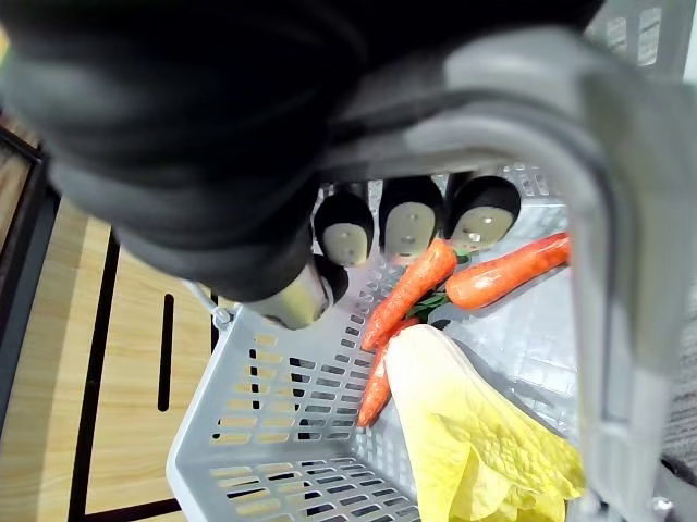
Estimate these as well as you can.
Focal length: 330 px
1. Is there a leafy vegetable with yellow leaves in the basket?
Yes, there is a leafy vegetable with yellow leaves in the basket.
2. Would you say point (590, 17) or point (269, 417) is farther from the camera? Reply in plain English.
Point (269, 417) is deeper.
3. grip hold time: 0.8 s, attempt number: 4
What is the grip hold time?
The grip hold time is 0.8 s.
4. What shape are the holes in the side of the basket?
The holes are elongated slots with rounded corners.
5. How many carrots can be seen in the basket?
Three carrots
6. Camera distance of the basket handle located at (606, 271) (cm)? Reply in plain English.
Maybe 6 centimeters.
